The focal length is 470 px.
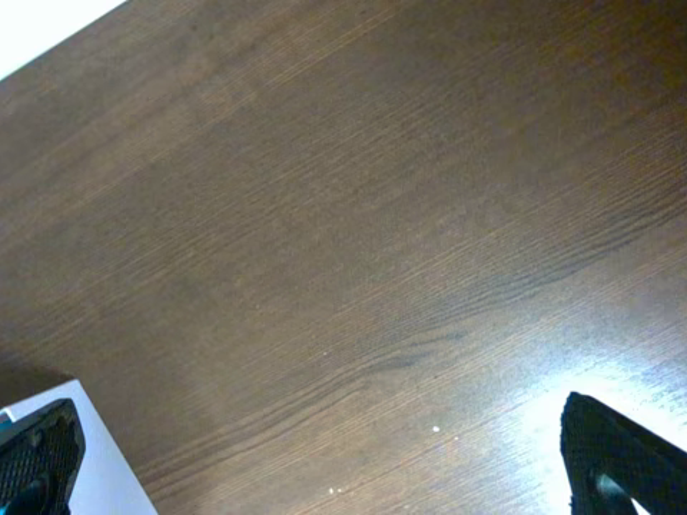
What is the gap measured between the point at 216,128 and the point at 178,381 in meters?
0.23

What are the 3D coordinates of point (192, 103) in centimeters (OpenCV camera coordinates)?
(-13.9, -14.2, 41.6)

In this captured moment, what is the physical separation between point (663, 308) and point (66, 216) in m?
0.53

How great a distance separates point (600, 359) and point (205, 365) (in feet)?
1.12

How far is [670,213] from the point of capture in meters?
0.41

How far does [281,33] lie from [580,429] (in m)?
0.42

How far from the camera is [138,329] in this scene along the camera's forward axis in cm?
41.0

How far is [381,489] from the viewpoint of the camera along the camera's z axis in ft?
1.34

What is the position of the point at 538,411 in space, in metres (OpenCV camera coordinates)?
(0.165, 0.131, 0.409)

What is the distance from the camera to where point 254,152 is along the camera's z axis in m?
0.41

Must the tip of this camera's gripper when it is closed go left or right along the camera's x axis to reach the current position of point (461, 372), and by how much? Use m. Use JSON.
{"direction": "right", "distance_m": 0.109}

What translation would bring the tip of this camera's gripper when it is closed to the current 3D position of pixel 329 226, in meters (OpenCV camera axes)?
(-0.005, -0.062, 0.318)

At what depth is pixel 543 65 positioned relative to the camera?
41.7 centimetres

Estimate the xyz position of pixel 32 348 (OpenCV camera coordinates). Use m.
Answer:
(-0.291, 0.085, 0.409)

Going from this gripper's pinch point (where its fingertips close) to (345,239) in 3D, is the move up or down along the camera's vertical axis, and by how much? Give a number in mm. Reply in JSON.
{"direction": "up", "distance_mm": 50}

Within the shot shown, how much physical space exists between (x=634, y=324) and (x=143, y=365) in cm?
42.9

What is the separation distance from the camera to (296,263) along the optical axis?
16.21 inches

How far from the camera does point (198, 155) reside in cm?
41.4

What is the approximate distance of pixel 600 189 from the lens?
0.41 metres

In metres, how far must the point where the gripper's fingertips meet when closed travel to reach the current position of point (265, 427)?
0.34

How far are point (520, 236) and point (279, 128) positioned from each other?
0.759 ft

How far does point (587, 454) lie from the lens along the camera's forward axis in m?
0.08
